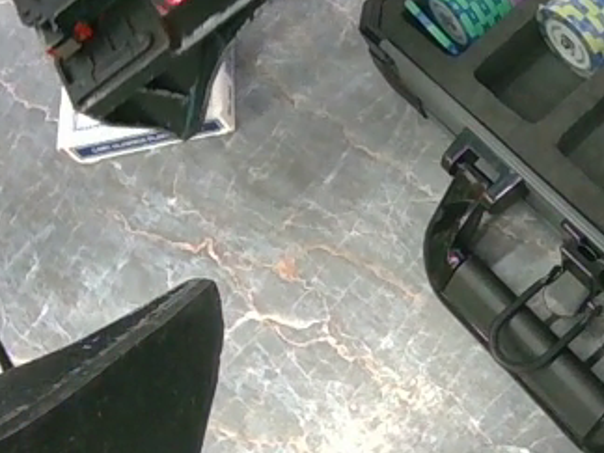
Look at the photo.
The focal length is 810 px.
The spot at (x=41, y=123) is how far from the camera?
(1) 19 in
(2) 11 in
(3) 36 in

(1)

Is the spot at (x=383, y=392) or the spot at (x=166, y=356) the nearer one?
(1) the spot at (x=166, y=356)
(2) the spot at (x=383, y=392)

(1)

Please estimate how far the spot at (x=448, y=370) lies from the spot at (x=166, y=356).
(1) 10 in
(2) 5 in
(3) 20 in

(1)

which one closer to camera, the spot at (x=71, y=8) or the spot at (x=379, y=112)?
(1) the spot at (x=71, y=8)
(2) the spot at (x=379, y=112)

(1)

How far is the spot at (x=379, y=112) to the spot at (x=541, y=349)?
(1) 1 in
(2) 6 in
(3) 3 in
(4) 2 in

(2)

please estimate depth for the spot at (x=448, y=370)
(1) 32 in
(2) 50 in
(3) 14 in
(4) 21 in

(3)

